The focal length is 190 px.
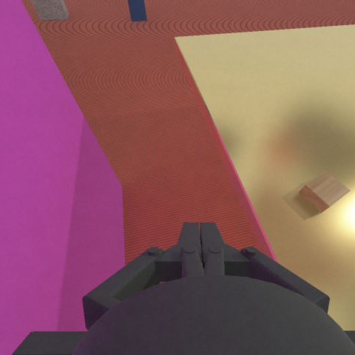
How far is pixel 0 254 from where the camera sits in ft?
0.86

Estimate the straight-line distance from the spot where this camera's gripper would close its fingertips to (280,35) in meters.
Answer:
0.63

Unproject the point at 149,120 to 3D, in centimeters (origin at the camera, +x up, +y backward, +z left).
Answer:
(38.8, -131.8, 18.1)

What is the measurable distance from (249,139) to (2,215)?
0.36m

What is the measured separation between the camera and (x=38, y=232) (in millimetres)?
340

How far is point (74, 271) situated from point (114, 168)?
0.73 metres

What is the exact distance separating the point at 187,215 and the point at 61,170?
0.59 m

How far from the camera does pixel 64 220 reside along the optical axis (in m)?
0.42

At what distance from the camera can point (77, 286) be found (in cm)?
42.3

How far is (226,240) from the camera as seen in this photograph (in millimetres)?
835

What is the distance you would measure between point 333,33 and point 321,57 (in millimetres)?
180

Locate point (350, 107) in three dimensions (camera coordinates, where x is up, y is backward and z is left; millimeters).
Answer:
(126, -315, -313)

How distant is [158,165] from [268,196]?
2.960 feet

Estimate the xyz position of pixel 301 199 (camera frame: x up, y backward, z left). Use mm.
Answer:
(-27, -220, -153)

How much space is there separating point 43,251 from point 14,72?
31.4 cm

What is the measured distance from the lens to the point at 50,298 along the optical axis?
33.5 cm

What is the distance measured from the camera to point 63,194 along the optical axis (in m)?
0.44

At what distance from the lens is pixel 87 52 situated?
75.58 inches

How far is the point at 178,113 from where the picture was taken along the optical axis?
4.441 ft
